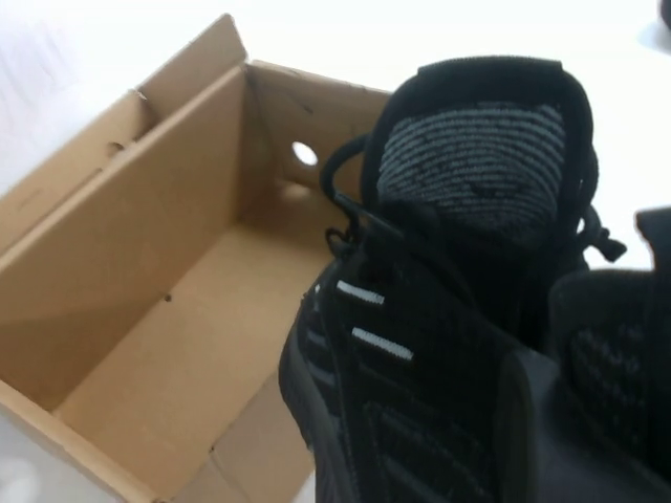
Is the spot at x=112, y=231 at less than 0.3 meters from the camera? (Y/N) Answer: N
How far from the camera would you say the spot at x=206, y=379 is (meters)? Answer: about 0.460 meters
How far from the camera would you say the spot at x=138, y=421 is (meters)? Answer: about 0.451 meters
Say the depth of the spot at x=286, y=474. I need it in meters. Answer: about 0.375 meters
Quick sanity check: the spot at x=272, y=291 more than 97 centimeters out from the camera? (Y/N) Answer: N
